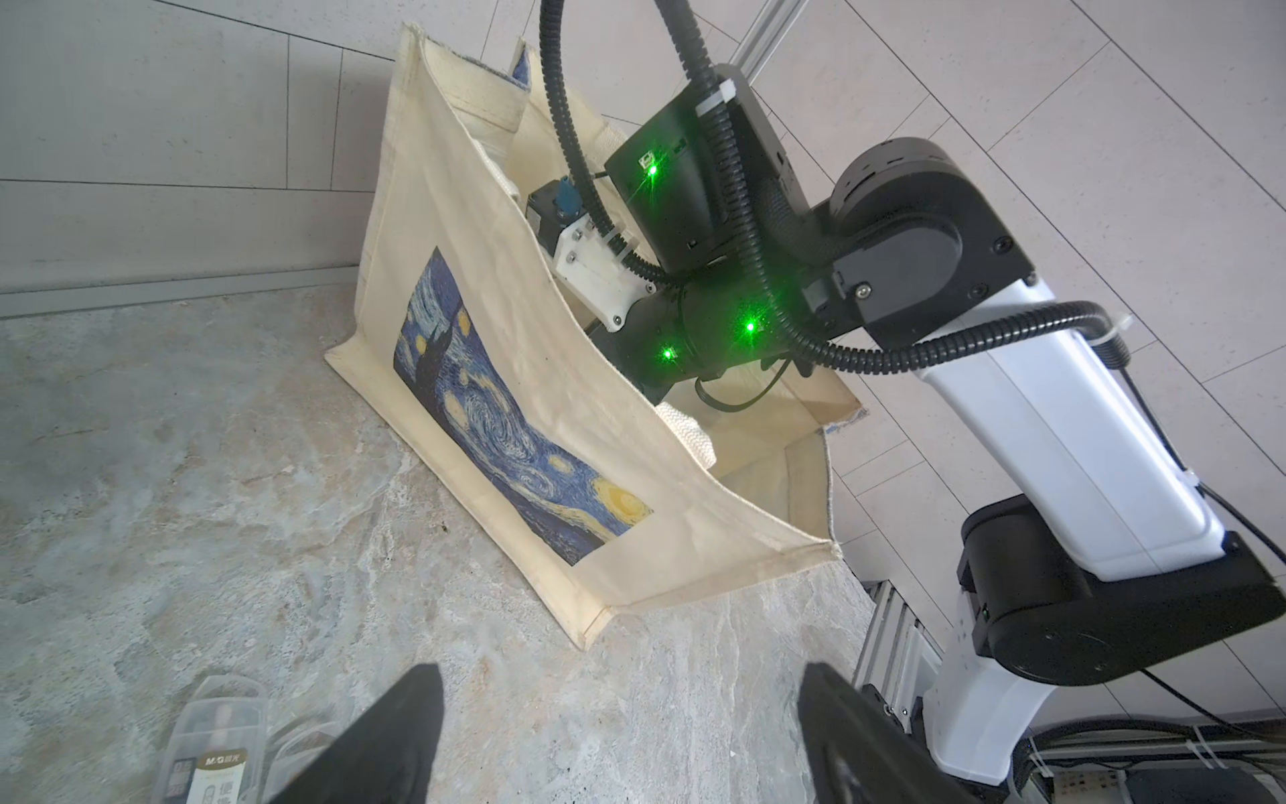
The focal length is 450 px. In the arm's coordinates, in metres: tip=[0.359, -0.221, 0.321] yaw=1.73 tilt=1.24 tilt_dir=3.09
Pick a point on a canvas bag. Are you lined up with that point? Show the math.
Canvas bag: pixel (471, 358)
Spot straight below the gripper: (380, 782)
Offset right in the picture ≈ -0.037 m, after correcting for the viewing angle (in raw pixels, the point is right of the landing spot)
Offset up in the picture ≈ 0.205 m
Picture right, in the arm's axes = (cos(yaw), sin(yaw)) = (cos(1.73), sin(1.73)) = (-0.159, 0.987)
Picture up, in the arm's axes = (-sin(yaw), cos(yaw)) = (-0.987, -0.159)
Move = offset right × picture right + offset up × picture up = -0.037 × (-0.159, 0.987) + 0.205 × (-0.987, -0.159) = (-0.196, -0.069) m
New position = tip + move = (0.359, -0.221) + (-0.196, -0.069) = (0.163, -0.290) m
Length of the move = √((-0.196)² + (-0.069)²) = 0.208 m
Lined up (within 0.02 m)? 0.208 ≥ 0.02, so no
